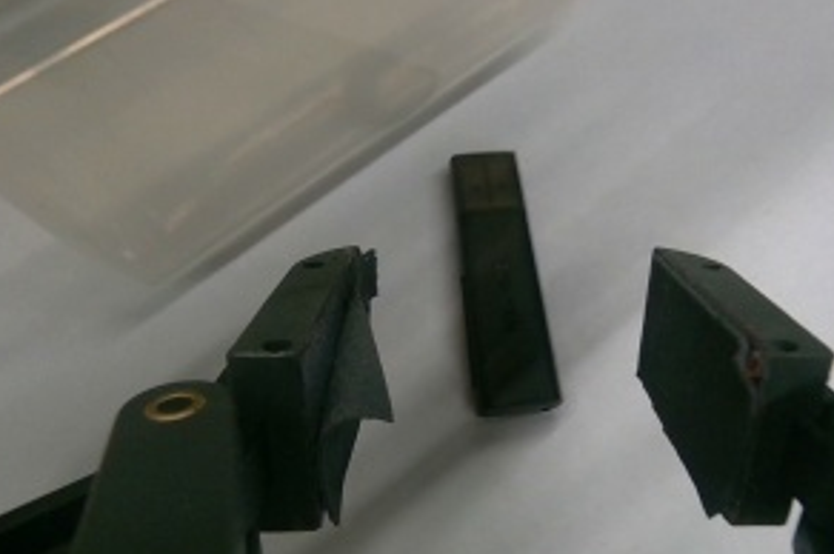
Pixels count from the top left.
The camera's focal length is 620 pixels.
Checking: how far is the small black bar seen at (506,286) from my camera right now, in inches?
Around 5 in
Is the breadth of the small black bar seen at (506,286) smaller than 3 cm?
Yes
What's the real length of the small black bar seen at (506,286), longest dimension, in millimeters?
Around 60 mm
